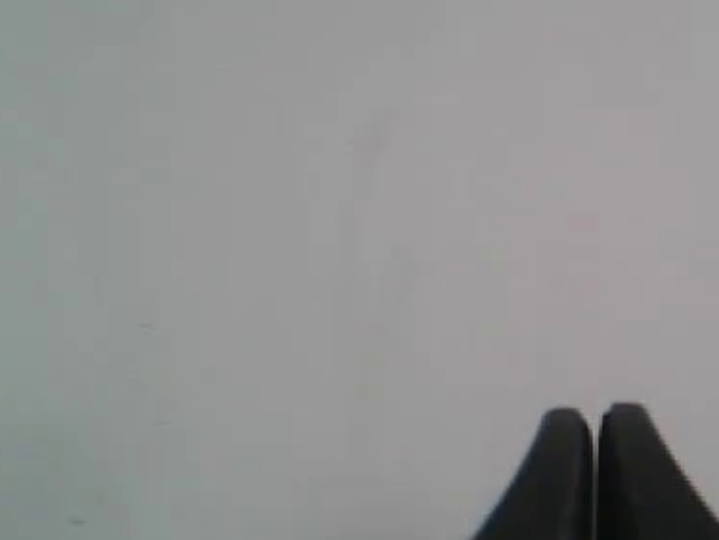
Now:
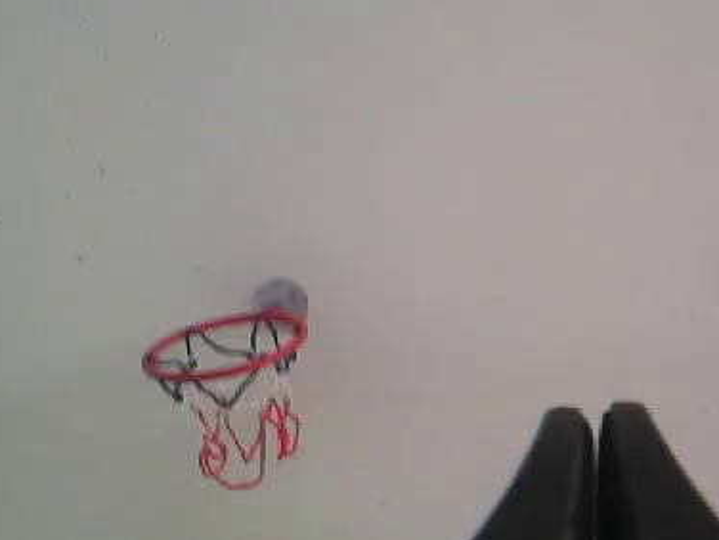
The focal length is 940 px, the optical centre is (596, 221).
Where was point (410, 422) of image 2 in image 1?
out of view
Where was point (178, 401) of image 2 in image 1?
out of view
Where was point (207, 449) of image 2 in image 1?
out of view
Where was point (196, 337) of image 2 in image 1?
out of view
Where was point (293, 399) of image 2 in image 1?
out of view
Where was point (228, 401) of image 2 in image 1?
out of view
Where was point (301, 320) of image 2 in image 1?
out of view
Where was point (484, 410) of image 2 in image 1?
out of view
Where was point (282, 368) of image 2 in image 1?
out of view
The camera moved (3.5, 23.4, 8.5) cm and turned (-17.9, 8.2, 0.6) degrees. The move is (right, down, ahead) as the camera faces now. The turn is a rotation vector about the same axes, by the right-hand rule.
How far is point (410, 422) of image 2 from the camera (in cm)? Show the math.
Same point in image 1: out of view, so can't triangulate
Estimated depth ≈ 70.5 cm
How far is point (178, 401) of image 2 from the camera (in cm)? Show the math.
Same point in image 1: out of view, so can't triangulate
Estimated depth ≈ 69.6 cm
